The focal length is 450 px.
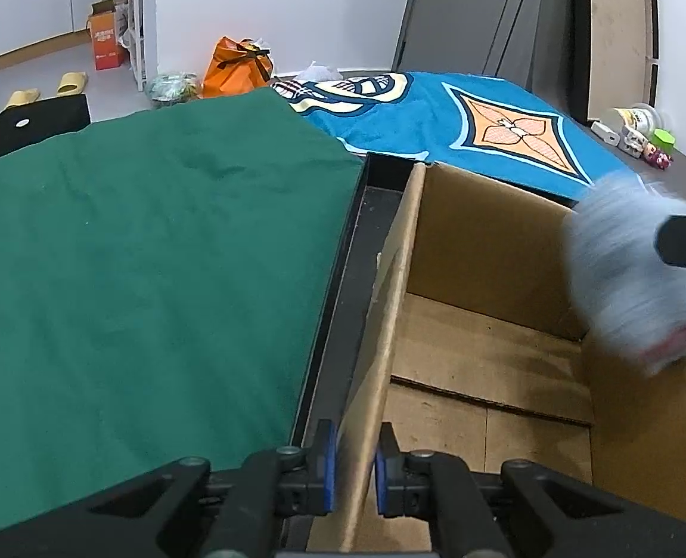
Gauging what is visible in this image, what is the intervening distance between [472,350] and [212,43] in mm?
1298

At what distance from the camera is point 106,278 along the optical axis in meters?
0.27

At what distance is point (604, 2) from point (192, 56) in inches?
43.39

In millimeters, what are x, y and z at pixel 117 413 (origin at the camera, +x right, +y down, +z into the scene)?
(-123, 69, 209)

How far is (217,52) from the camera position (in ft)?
3.66

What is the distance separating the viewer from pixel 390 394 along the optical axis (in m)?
0.22

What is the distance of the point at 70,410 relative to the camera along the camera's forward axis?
0.673 feet

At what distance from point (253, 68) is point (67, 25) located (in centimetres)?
147.0

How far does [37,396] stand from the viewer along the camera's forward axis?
20.6 centimetres

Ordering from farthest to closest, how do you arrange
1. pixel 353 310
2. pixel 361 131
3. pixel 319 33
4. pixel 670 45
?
pixel 319 33 > pixel 670 45 > pixel 361 131 > pixel 353 310

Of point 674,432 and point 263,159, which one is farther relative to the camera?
point 263,159

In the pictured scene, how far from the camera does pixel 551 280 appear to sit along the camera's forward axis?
23.7cm

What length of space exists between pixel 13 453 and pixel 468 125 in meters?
0.53

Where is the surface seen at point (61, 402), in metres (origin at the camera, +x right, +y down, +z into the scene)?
(-0.161, 0.065, 0.207)

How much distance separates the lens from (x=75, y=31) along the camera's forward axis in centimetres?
171.8

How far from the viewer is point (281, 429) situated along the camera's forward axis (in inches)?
8.54

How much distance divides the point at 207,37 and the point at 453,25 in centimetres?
78.2

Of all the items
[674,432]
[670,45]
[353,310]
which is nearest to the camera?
[674,432]

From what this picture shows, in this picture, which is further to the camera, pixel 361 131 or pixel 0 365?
pixel 361 131

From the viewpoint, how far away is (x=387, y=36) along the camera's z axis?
1478 millimetres

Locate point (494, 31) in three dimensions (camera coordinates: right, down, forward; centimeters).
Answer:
(44.7, -76.0, 114.0)

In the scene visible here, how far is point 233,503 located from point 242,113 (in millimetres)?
439

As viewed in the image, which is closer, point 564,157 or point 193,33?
point 564,157
